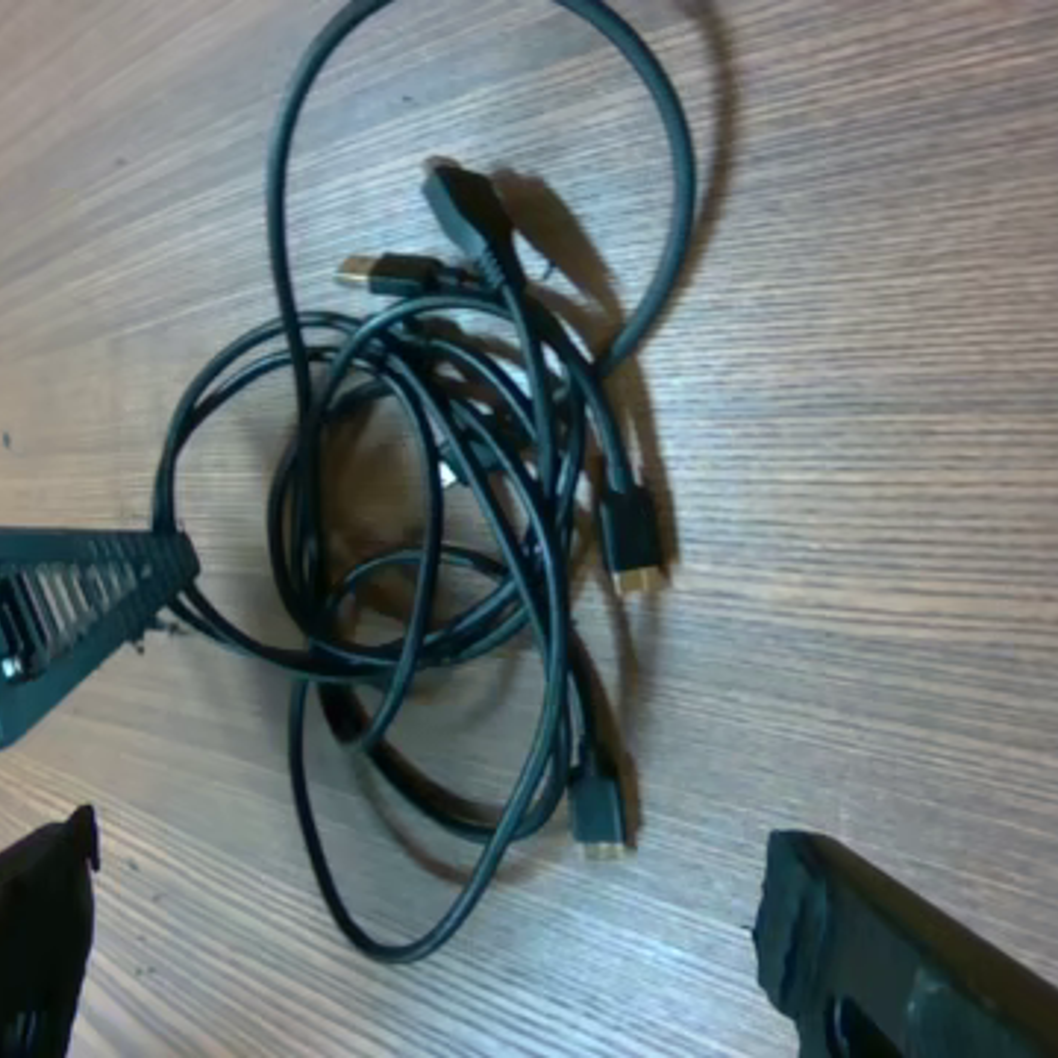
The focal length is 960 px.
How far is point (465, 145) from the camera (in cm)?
28.8
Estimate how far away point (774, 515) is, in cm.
23.4
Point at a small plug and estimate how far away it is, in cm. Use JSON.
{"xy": [630, 509], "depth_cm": 25.1}
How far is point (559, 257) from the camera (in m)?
0.27
